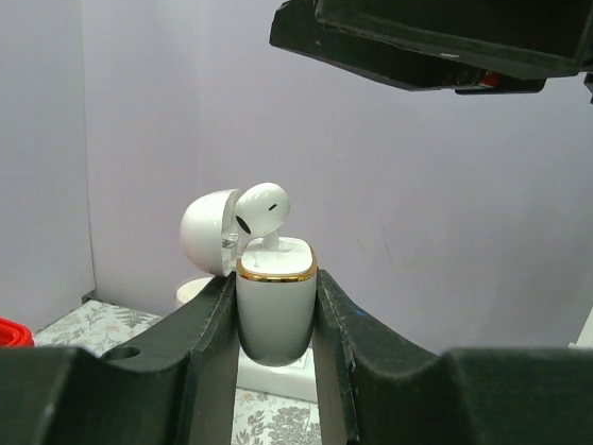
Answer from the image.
### Okay, the surface at x=268, y=339 versus the surface at x=307, y=227: which one's closer to the camera?
(A) the surface at x=307, y=227 (B) the surface at x=268, y=339
(B)

### how far between the surface at x=307, y=227 and the surface at x=206, y=297
(A) 61.8cm (B) 31.4cm (C) 121.5cm
(A)

### Identify the one closer to the camera: the surface at x=477, y=178 or the surface at x=139, y=238.
(A) the surface at x=477, y=178 (B) the surface at x=139, y=238
(A)

### Could you estimate how far the surface at x=338, y=312 is from the camera?
(A) 5.5cm (B) 10.0cm (C) 3.0cm
(B)

### Estimate the camera's range to the surface at x=462, y=356.
(A) 3.4cm (B) 6.9cm (C) 14.0cm (D) 1.7cm
(A)

### How far is the surface at x=206, y=297 from me, looking through this camera?
(A) 6.5cm (B) 10.9cm
(B)

